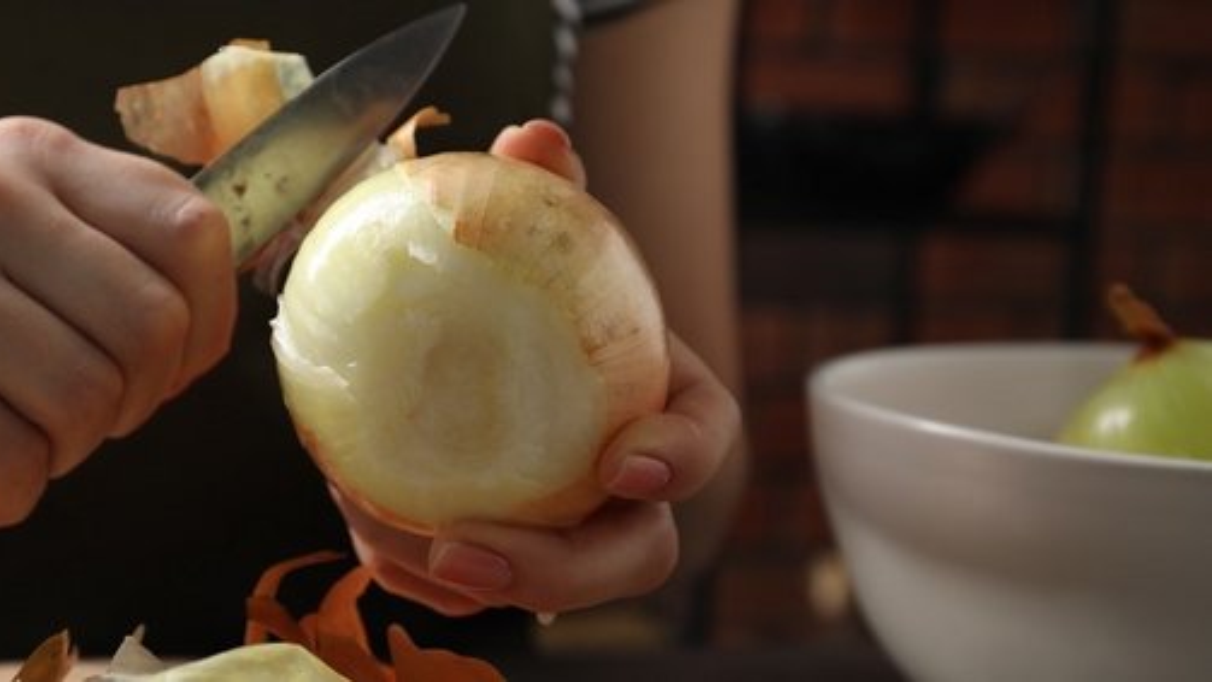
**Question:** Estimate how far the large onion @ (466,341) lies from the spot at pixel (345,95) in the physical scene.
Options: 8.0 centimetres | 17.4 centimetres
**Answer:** 8.0 centimetres

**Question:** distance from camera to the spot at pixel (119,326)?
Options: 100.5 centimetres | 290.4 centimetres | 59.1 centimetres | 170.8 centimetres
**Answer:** 59.1 centimetres

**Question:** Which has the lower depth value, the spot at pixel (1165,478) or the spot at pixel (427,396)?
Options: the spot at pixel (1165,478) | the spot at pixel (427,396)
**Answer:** the spot at pixel (427,396)

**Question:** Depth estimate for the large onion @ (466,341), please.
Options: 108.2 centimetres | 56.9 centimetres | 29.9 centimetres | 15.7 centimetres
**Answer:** 56.9 centimetres

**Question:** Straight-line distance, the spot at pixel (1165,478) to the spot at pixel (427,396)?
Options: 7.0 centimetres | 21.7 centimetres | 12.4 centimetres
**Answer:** 21.7 centimetres

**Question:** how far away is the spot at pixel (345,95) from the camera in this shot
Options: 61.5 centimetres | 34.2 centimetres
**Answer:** 61.5 centimetres

